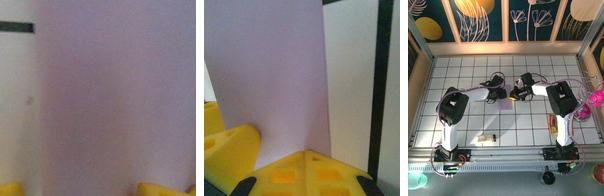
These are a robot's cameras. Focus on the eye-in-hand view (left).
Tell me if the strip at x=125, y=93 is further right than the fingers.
yep
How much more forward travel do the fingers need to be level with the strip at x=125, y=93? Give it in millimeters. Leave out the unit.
27
